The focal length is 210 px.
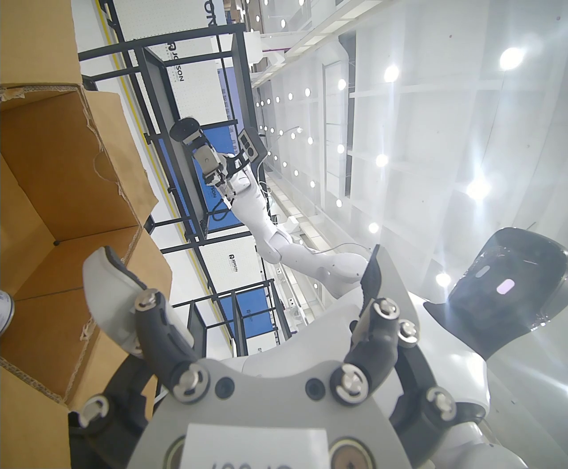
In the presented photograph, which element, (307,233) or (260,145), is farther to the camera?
(307,233)

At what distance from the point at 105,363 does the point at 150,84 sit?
86.1 centimetres

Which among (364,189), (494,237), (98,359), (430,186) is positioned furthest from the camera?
(364,189)

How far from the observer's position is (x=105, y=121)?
12.84 inches

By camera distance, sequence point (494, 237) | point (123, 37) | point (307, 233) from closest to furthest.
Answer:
point (494, 237) < point (123, 37) < point (307, 233)

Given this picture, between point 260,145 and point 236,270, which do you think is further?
point 236,270

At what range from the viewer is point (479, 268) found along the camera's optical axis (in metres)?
0.414

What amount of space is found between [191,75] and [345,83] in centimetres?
414.2

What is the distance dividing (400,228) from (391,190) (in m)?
0.908

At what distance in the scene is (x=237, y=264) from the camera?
356.6 cm

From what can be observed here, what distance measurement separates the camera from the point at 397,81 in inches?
159.35

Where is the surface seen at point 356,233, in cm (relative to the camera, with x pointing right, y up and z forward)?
(236.6, 14.2, 588.3)

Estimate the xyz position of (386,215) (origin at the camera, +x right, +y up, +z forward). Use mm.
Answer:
(2755, 548, 5039)

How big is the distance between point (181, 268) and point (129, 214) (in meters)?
2.878

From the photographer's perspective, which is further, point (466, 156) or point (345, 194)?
point (345, 194)

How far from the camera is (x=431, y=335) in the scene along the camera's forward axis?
36.4 centimetres

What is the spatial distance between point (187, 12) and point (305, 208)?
5.648 m

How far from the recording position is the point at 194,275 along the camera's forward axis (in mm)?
3384

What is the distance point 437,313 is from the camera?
41.7 cm

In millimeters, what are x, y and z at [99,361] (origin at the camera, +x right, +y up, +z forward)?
(-175, -125, 205)

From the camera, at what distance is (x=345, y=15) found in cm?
377.2

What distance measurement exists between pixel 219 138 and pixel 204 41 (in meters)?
0.990

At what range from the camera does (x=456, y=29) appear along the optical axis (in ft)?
9.812
